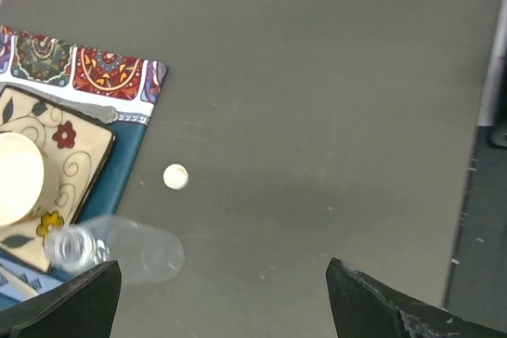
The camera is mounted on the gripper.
Query: If the robot turns its camera a little to the left, does the loose white bottle cap at pixel x=175, y=177 move toward the middle of the view?
A: yes
B: no
Result: A
Query: Is the strip of image to the left of the square plate at pixel x=84, y=139 narrower than the strip to its right?
A: yes
B: no
Result: A
